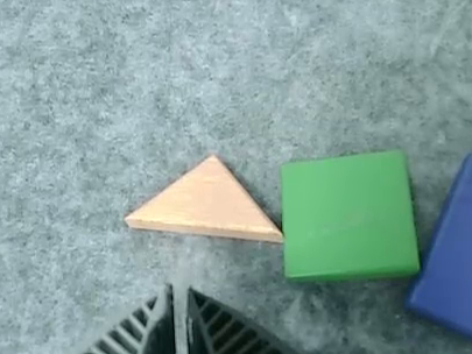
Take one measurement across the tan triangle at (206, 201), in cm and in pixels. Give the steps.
Actual size ≈ 2.7 cm
Endpoints: (203, 234), (211, 155)
Apparent size = sqrt((211 - 203)^2 + (234 - 155)^2) = 79 px
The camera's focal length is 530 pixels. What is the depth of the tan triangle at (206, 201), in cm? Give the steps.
Distance = focal length * actual size / apparent size = 530 * 2.7 / 79 = 18.1 cm
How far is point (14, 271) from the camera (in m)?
0.183
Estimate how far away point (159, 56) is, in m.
0.193
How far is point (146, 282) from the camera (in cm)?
17.5
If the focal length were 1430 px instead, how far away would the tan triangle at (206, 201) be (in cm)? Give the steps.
Distance = focal length * actual size / apparent size = 1430 * 2.7 / 79 = 48.9 cm
